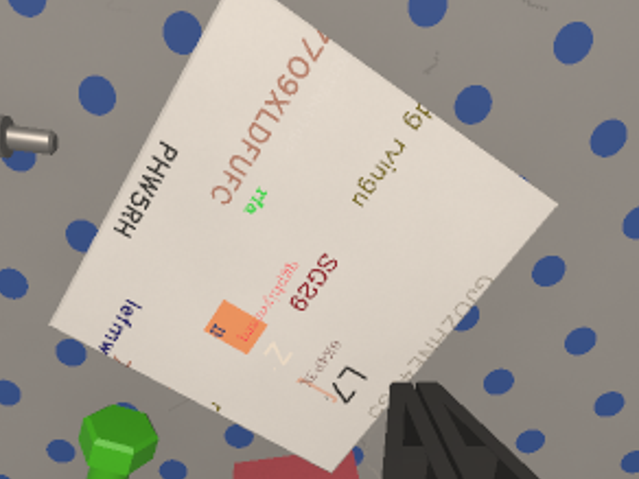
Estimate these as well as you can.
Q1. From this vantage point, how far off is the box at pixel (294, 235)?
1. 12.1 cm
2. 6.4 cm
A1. 1. 12.1 cm

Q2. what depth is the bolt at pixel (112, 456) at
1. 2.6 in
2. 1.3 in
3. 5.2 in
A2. 3. 5.2 in

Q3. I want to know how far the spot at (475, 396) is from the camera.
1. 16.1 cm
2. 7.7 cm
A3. 1. 16.1 cm

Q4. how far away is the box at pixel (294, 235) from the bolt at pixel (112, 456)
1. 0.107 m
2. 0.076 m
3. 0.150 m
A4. 2. 0.076 m

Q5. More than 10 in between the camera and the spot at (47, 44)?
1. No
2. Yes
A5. 1. No

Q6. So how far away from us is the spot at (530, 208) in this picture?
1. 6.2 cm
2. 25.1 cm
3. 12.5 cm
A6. 3. 12.5 cm

